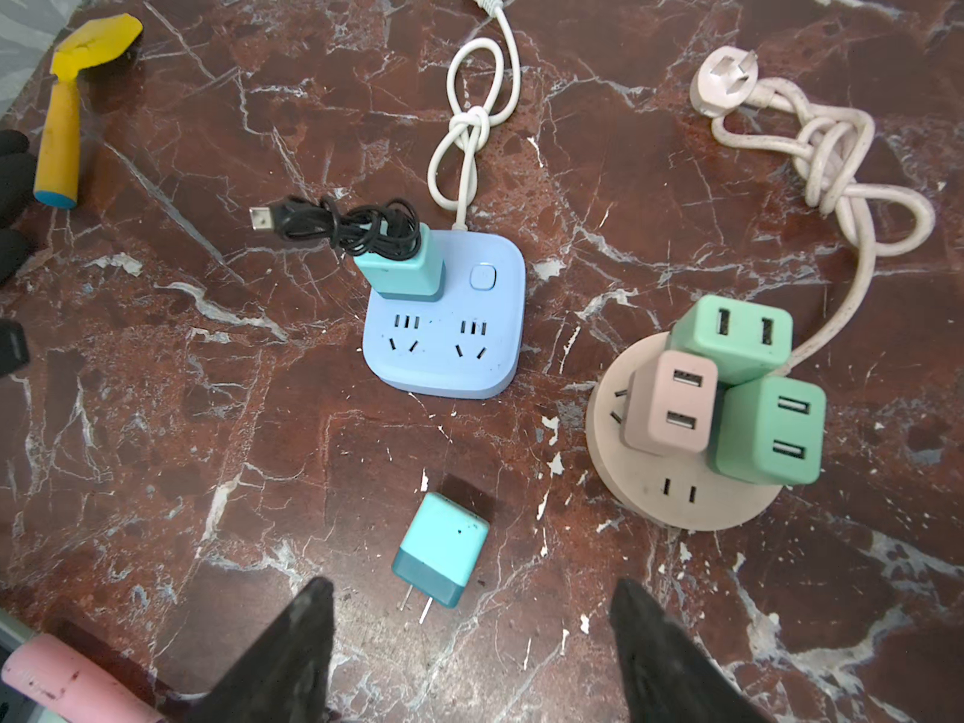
If this photo were flipped top-to-bottom, would the teal plug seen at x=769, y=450 appear to the left or right of the blue power strip?

right

If the photo were rotated 90 degrees clockwise, would the teal plug appear below or above the blue power strip?

below

